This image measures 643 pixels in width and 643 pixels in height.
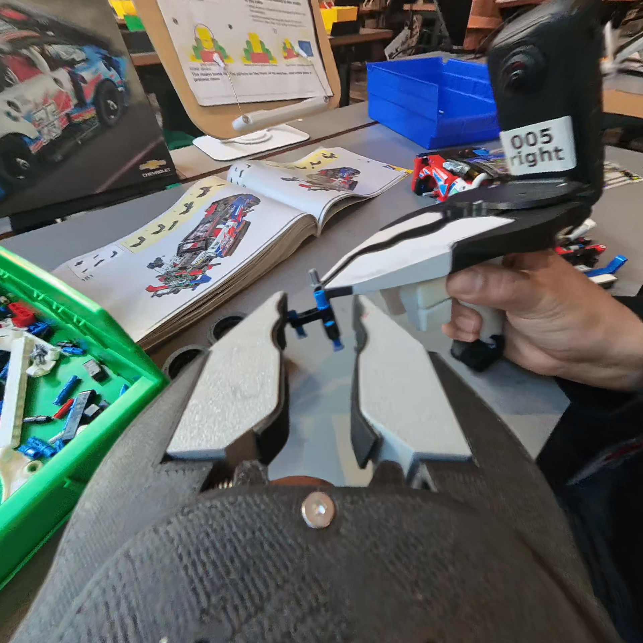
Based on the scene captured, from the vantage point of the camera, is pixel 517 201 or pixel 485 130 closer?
pixel 517 201

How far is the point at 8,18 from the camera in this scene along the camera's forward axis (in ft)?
1.01

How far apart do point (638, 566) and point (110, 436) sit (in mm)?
393

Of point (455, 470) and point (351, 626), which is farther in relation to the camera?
point (455, 470)

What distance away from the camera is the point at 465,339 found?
0.642ft

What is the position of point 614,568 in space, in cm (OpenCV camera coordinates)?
(24.1, 20.3, 22.2)

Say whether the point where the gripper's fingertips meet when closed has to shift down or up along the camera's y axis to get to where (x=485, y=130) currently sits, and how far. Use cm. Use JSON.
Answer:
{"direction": "up", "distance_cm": 37.4}

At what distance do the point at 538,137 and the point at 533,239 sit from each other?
7.8cm

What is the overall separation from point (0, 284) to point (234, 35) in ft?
1.60

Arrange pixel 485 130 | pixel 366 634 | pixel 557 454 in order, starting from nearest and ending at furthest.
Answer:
pixel 366 634 → pixel 557 454 → pixel 485 130

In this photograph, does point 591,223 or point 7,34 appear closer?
point 591,223

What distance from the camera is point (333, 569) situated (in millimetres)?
43

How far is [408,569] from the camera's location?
43mm

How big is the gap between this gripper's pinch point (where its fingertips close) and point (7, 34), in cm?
51.0

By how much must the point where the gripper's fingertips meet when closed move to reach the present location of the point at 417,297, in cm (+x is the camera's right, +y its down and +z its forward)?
(5.5, 0.2, 0.1)

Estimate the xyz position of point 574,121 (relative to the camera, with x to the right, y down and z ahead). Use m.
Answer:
(0.133, -0.105, 0.141)

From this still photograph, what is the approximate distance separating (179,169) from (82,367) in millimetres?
434

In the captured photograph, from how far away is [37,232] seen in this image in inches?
14.70

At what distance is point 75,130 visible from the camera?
1.280 ft

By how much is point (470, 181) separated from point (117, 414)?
0.42 metres

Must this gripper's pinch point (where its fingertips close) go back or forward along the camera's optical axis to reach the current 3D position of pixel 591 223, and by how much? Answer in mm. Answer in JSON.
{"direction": "forward", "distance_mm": 134}

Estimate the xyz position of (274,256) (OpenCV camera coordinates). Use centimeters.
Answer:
(-5.3, -7.4, 30.4)

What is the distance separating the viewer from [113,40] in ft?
1.18

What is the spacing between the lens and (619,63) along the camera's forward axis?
58.9 centimetres

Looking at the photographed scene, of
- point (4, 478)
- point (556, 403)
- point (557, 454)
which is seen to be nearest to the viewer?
point (4, 478)

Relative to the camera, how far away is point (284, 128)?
649mm

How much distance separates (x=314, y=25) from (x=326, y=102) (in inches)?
5.18
